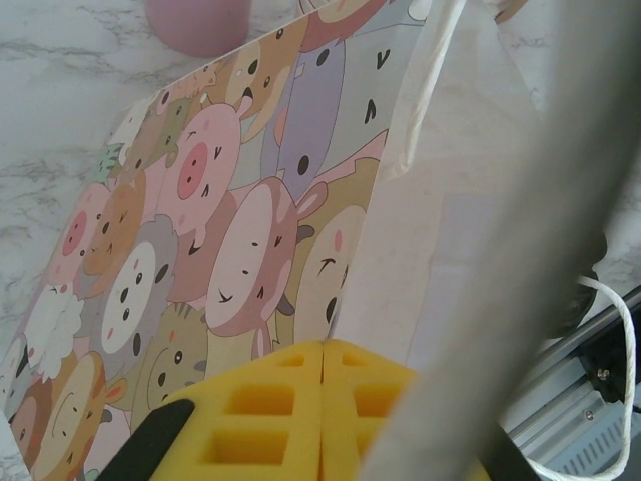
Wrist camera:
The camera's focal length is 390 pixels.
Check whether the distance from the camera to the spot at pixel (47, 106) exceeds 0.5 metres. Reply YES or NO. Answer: NO
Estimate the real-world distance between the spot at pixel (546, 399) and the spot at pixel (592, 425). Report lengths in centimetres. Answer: About 6.9 centimetres
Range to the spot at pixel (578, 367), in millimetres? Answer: About 446 millimetres
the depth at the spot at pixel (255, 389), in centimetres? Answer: About 7.1 centimetres
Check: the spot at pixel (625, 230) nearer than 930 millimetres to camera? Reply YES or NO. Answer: YES
